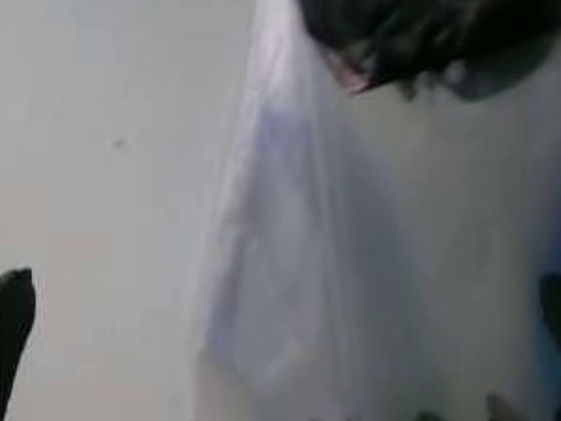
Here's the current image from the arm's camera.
- What distance is the spot at (212,70) from the camera at?
(A) 0.047 metres
(B) 0.368 metres
(C) 0.093 metres
(D) 0.186 metres
- (D)
- Tell me: the spot at (242,100) or the spot at (47,94), which is nearer the camera?
(A) the spot at (47,94)
(B) the spot at (242,100)
- (B)
- distance the spot at (98,356) and the spot at (305,0)
(A) 0.154 metres
(B) 0.279 metres
- (A)
- How much distance separates the camera from the spot at (305,0)?
(A) 0.138 metres
(B) 0.302 metres
- (A)
- Let me know the depth of the spot at (378,339).
(A) 0.159 metres
(B) 0.083 metres
- (A)
- Find the distance between the spot at (264,100) and the camera.
(A) 0.355 metres
(B) 0.750 metres
(C) 0.168 metres
- (C)
